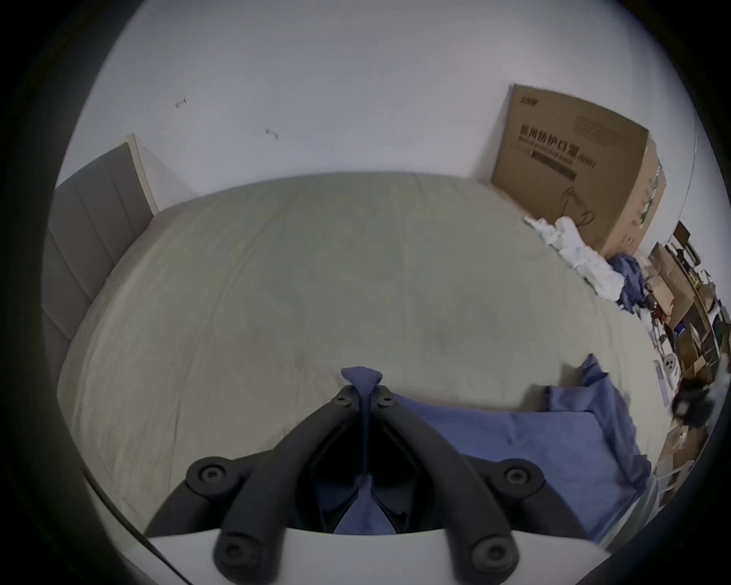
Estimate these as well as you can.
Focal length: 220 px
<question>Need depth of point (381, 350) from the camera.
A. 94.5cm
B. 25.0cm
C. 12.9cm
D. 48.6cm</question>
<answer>B</answer>
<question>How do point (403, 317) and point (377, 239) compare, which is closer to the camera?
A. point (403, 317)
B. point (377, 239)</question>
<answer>A</answer>
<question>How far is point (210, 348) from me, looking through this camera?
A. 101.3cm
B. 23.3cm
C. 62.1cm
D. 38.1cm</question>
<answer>B</answer>
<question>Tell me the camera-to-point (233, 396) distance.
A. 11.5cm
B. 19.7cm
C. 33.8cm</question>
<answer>B</answer>
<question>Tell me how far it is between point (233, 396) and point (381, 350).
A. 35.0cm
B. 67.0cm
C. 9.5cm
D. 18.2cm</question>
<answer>D</answer>
